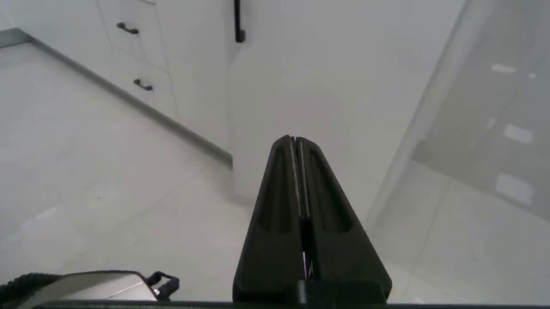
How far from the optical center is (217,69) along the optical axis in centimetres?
79.7

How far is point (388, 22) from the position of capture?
46.8 centimetres

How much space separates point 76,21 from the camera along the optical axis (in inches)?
49.59

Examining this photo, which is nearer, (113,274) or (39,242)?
(113,274)

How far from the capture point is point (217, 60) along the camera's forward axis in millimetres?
778

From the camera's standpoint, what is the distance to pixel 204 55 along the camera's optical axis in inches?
31.51

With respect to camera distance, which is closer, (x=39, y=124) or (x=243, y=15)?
(x=243, y=15)

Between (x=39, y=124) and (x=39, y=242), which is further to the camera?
(x=39, y=124)

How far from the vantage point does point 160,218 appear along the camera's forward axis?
0.908 metres

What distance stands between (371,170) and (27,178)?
1.179 metres

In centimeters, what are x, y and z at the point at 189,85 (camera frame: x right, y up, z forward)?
(-27.9, 23.0, 92.0)

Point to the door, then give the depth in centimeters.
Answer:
[292,77], 65.0 centimeters

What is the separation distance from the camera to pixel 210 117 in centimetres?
93.6

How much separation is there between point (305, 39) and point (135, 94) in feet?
3.106

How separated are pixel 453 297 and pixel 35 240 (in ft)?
4.062

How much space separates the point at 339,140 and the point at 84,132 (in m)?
1.117

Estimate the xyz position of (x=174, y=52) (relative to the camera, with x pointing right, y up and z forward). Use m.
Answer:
(-0.315, 0.324, 0.882)

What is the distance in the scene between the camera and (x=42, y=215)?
35.54 inches
